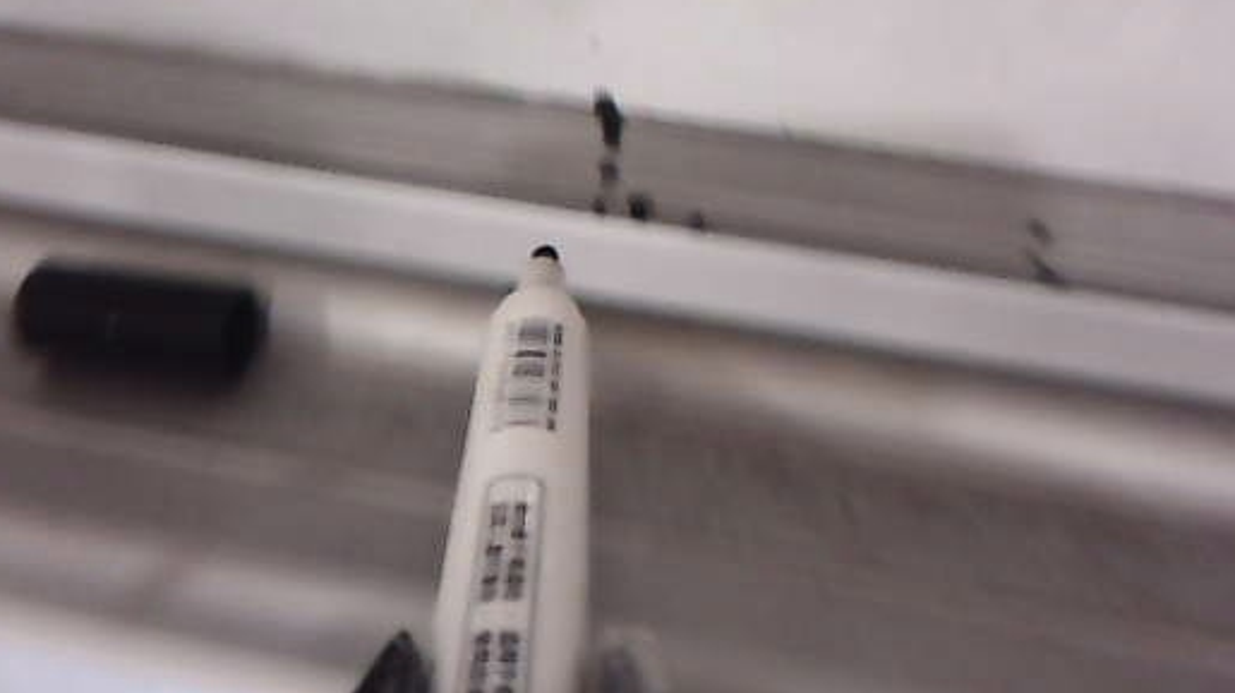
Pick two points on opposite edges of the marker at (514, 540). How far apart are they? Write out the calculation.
True size ≈ 1.5 cm
Opposite edges: (448, 535), (587, 547)
Size in the image = √((587 − 448)² + (547 − 535)²) = 140 px
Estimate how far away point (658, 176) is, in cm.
16.3
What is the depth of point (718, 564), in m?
0.14
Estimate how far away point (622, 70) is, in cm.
15.7
